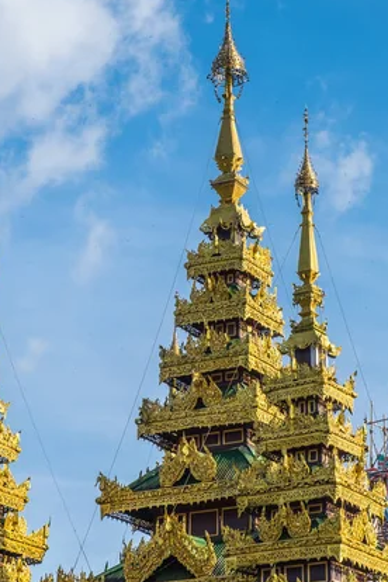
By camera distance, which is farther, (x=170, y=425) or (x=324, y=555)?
(x=170, y=425)

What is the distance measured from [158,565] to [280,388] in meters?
6.63

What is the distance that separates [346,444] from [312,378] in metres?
2.66

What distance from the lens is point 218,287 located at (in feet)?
196

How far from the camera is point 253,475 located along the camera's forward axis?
156 feet

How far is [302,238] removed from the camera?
5478cm

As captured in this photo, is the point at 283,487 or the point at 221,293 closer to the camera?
the point at 283,487

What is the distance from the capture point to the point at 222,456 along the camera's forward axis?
55.8 meters

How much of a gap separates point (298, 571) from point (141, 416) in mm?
14370

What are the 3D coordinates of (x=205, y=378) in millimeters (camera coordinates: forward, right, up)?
(58186, 410, -3012)

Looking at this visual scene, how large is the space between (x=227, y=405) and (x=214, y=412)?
1.65 ft

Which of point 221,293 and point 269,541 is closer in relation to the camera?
point 269,541

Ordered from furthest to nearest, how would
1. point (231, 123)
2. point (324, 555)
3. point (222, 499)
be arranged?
point (231, 123), point (222, 499), point (324, 555)

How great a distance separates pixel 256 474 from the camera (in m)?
47.6

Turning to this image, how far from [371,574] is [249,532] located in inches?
178

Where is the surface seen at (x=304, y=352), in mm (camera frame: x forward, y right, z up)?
(52734, 3424, -1898)

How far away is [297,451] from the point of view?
4979 centimetres

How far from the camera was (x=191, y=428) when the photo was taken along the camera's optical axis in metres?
56.7

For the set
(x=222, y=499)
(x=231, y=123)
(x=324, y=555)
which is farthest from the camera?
(x=231, y=123)

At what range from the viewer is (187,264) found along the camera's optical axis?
60.8 m

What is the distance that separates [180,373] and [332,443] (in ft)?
33.9

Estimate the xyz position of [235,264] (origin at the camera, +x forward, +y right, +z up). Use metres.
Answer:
(59.85, 1.46, 0.91)

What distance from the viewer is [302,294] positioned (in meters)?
53.4
